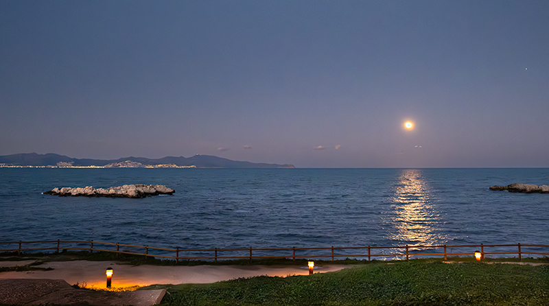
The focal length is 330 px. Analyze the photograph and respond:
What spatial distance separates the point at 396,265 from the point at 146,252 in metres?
14.5

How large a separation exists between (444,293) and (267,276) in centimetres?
741

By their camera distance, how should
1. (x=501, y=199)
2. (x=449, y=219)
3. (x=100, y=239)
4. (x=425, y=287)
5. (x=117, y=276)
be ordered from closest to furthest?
(x=425, y=287), (x=117, y=276), (x=100, y=239), (x=449, y=219), (x=501, y=199)

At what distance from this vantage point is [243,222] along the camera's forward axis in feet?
144

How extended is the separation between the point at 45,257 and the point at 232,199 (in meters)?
54.4

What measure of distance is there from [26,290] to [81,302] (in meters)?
2.44

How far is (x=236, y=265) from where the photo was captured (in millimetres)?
19156

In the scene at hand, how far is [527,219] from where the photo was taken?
46281 mm

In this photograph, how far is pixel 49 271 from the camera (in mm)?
17156

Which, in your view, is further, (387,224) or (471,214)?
(471,214)

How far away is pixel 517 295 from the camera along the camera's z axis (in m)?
11.3

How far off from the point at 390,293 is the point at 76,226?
1624 inches

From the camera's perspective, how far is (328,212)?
53938 millimetres

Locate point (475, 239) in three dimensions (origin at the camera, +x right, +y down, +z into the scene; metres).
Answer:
(20.44, 8.84, 33.28)

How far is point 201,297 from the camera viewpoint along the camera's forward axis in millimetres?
11672

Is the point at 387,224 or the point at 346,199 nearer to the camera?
the point at 387,224

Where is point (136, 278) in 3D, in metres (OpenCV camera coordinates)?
(-6.81, 6.20, 16.17)

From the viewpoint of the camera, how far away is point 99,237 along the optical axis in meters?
34.5

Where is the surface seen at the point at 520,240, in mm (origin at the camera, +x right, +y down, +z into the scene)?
(24841, 8835, 33000)

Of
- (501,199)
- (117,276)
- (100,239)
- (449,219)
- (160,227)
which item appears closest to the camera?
(117,276)

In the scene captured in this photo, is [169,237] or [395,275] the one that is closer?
[395,275]

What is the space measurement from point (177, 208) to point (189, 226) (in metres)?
18.8

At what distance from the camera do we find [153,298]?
11047 millimetres
